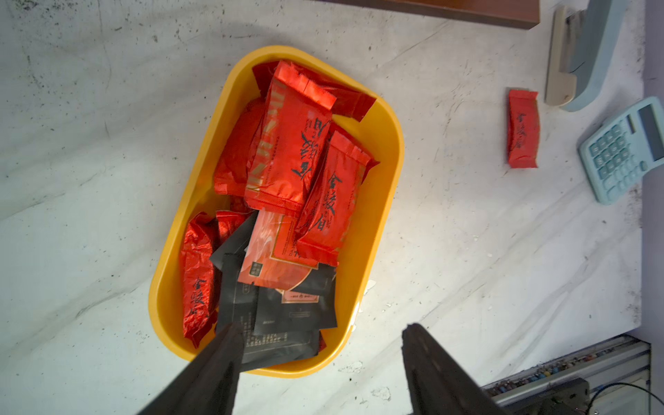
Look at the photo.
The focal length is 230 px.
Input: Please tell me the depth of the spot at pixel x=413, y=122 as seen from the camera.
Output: About 0.300m from the camera.
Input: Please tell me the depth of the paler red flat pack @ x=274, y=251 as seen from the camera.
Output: About 0.189m from the camera.
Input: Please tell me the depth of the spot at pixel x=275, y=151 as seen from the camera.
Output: About 0.179m from the camera.
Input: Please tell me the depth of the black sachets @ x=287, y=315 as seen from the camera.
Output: About 0.196m from the camera.
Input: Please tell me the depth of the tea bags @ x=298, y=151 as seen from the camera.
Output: About 0.187m from the camera.
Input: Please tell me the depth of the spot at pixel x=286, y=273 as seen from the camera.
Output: About 0.197m from the camera.
